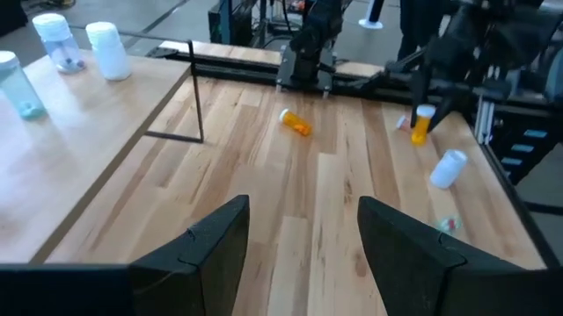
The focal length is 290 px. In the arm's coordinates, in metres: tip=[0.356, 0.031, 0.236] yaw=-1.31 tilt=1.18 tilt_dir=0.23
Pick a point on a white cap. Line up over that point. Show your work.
White cap: pixel (49, 22)
Going straight down, the gripper lands: below the image
Error right in the image ≈ -0.284 m
Error up in the image ≈ 0.287 m
Image right, in the arm's axes = (cos(yaw), sin(yaw)) = (cos(-1.31), sin(-1.31)) = (0.258, -0.966)
Image up, in the arm's axes = (-sin(yaw), cos(yaw)) = (0.966, 0.258)
Move = error right * image right + error up * image up = -0.284 * (0.258, -0.966) + 0.287 * (0.966, 0.258) = (0.204, 0.348) m
Goal = tip + move = (0.356, 0.031) + (0.204, 0.348) = (0.560, 0.379) m
Distance to move = sqrt(0.204^2 + 0.348^2) = 0.403 m
Lined up before moving (within 0.02 m)? 0.403 >= 0.02, so no
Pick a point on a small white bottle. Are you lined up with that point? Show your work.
Small white bottle: pixel (112, 60)
Going straight down, the gripper lands: below the image
Error right in the image ≈ -0.214 m
Error up in the image ≈ 0.267 m
Image right, in the arm's axes = (cos(yaw), sin(yaw)) = (cos(-1.31), sin(-1.31)) = (0.258, -0.966)
Image up, in the arm's axes = (-sin(yaw), cos(yaw)) = (0.966, 0.258)
Move = error right * image right + error up * image up = -0.214 * (0.258, -0.966) + 0.267 * (0.966, 0.258) = (0.203, 0.276) m
Goal = tip + move = (0.356, 0.031) + (0.203, 0.276) = (0.559, 0.307) m
Distance to move = sqrt(0.203^2 + 0.276^2) = 0.343 m
Lined up (within 0.02 m)? 0.343 >= 0.02, so no
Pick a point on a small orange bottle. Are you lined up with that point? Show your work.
Small orange bottle: pixel (290, 118)
Going straight down, the gripper lands: below the image
Error right in the image ≈ 0.017 m
Error up in the image ≈ 0.387 m
Image right, in the arm's axes = (cos(yaw), sin(yaw)) = (cos(-1.31), sin(-1.31)) = (0.258, -0.966)
Image up, in the arm's axes = (-sin(yaw), cos(yaw)) = (0.966, 0.258)
Move = error right * image right + error up * image up = 0.017 * (0.258, -0.966) + 0.387 * (0.966, 0.258) = (0.378, 0.083) m
Goal = tip + move = (0.356, 0.031) + (0.378, 0.083) = (0.734, 0.114) m
Distance to move = sqrt(0.378^2 + 0.083^2) = 0.387 m
Lined up (within 0.02 m)? 0.387 >= 0.02, so no
